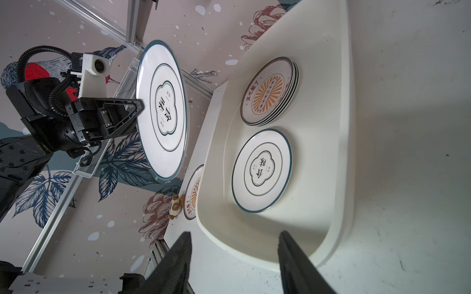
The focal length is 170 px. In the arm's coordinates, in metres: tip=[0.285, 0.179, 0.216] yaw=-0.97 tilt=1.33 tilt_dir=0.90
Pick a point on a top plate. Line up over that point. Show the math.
Top plate: pixel (265, 92)
Where the gripper would land: (327, 258)
Gap right in the image ≈ -0.053 m
Gap up in the image ≈ 0.365 m
Image right, in the arm's axes = (cos(yaw), sin(yaw)) = (cos(-0.97), sin(-0.97)) = (0.565, -0.825)
Image up, in the arm's axes = (-sin(yaw), cos(yaw)) = (0.825, 0.565)
Move = gap right · image right + gap up · image up = -0.053 · (0.565, -0.825) + 0.365 · (0.825, 0.565) = (0.271, 0.250) m
Target = tip + move = (0.285, 0.179) + (0.271, 0.250) = (0.556, 0.429) m
Distance to move = √(0.271² + 0.250²) = 0.369 m
Lined up before moving (within 0.02 m)? 0.369 ≥ 0.02, so no
